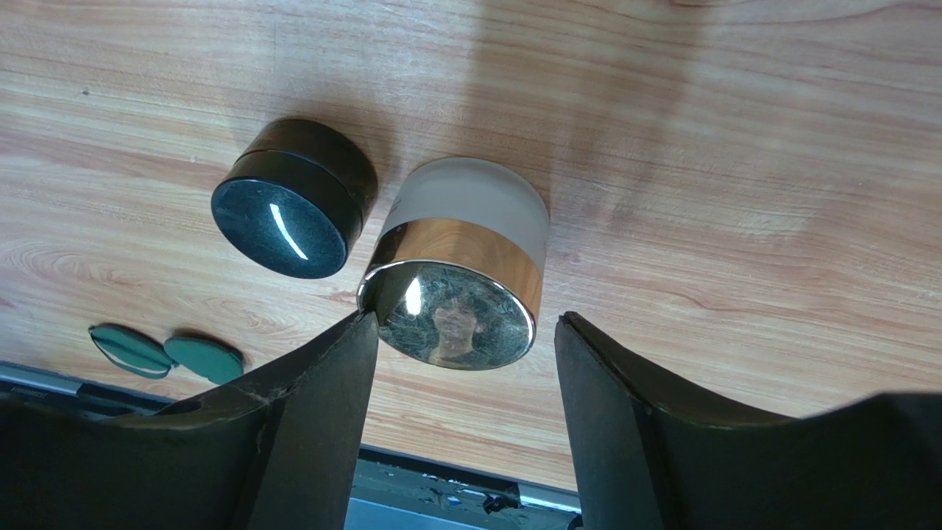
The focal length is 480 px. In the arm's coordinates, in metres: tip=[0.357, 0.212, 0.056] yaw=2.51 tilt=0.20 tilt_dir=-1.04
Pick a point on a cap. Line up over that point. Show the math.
Cap: at (292, 199)
Spot straight below the gripper: (462, 318)
Error right in the image ≈ -0.052 m
Error up in the image ≈ 0.034 m
Image right, in the arm's axes = (cos(yaw), sin(yaw)) = (cos(2.51), sin(2.51)) = (-0.807, 0.590)
Image up, in the arm's axes = (-sin(yaw), cos(yaw)) = (-0.590, -0.807)
Move = error right × image right + error up × image up = -0.052 × (-0.807, 0.590) + 0.034 × (-0.590, -0.807) = (0.022, -0.058) m
Target = tip + move = (0.357, 0.212) + (0.022, -0.058) = (0.379, 0.154) m
Distance to move = √(0.022² + (-0.058)²) = 0.062 m
Lined up before the move (within 0.02 m)? 0.062 ≥ 0.02, so no
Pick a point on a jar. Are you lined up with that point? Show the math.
Jar: at (464, 277)
Spot straight below the gripper: (462, 318)
Error right in the image ≈ 0.003 m
Error up in the image ≈ 0.025 m
Image right, in the arm's axes = (cos(yaw), sin(yaw)) = (cos(2.51), sin(2.51)) = (-0.807, 0.590)
Image up, in the arm's axes = (-sin(yaw), cos(yaw)) = (-0.590, -0.807)
Move = error right × image right + error up × image up = 0.003 × (-0.807, 0.590) + 0.025 × (-0.590, -0.807) = (-0.017, -0.018) m
Target = tip + move = (0.357, 0.212) + (-0.017, -0.018) = (0.340, 0.194) m
Distance to move = √((-0.017)² + (-0.018)²) = 0.025 m
Lined up (within 0.02 m)? 0.025 ≥ 0.02, so no
